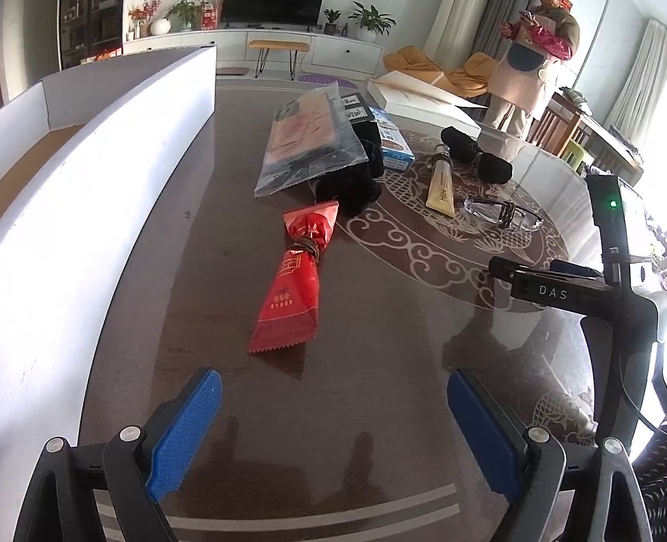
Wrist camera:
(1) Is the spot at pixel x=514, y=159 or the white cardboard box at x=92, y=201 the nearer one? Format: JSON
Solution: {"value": "white cardboard box at x=92, y=201"}
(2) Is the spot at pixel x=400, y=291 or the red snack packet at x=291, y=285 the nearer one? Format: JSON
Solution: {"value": "red snack packet at x=291, y=285"}
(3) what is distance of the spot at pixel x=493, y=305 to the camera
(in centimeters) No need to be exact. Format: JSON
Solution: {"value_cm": 23}
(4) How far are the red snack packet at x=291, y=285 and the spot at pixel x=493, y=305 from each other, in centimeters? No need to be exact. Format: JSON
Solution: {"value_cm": 17}
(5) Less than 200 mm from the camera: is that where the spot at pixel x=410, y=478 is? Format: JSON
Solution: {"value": true}
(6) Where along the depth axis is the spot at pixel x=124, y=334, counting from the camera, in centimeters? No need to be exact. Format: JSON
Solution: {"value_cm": 15}
